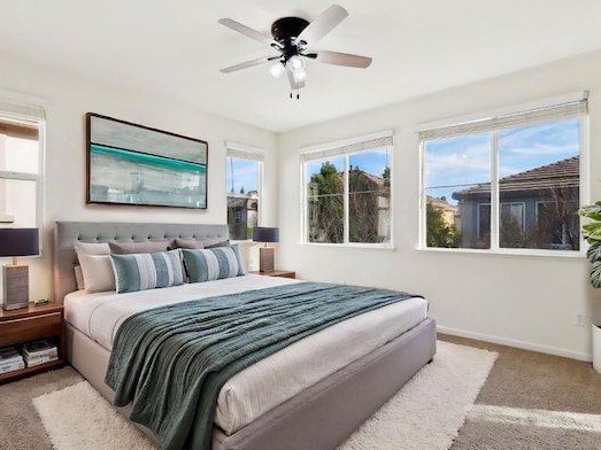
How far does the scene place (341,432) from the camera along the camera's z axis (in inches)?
74.4

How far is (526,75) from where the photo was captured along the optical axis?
140 inches

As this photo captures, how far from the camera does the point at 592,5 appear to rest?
8.33ft

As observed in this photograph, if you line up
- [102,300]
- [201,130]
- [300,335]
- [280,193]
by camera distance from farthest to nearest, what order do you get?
[280,193] > [201,130] > [102,300] > [300,335]

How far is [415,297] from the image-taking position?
3.10 metres

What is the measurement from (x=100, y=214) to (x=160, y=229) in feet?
2.09

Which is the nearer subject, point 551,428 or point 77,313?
point 551,428

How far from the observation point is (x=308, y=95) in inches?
161

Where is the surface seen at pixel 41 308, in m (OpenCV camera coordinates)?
(-2.14, 0.69, 2.74)

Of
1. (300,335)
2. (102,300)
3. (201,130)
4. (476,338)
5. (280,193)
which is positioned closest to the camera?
(300,335)

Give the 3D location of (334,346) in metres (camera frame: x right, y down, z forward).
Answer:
(0.19, 0.69, 1.98)

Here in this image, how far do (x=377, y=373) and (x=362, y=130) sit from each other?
11.0ft

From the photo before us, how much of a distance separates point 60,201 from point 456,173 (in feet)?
13.8

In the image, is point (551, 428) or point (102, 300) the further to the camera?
point (102, 300)

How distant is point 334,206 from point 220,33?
115 inches

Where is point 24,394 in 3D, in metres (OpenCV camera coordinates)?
(-1.98, 1.22, 2.36)

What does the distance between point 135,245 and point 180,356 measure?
6.96ft

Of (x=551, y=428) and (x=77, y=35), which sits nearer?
(x=551, y=428)

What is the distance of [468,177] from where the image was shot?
401cm

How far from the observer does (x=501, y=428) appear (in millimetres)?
2152

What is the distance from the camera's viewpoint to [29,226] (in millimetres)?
3117

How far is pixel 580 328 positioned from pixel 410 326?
174cm

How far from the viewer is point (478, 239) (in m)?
3.92
